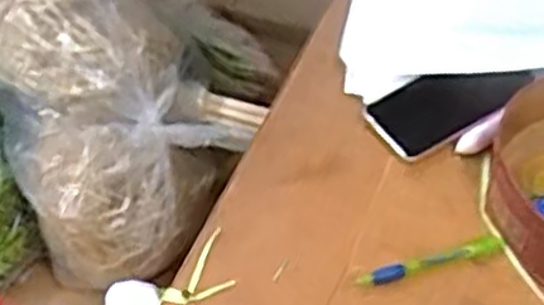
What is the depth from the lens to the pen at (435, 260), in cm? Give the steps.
Opposite edges: (357, 284), (501, 240)
Real size across the view ≈ 12.8 cm
Size in pixels = sqrt((501 - 357)^2 + (284 - 240)^2) = 151 px
Focal length ≈ 840 px
Distance from the camera = focal length * real size / size in pixels = 840 * 12.8 / 151 = 71.2 cm
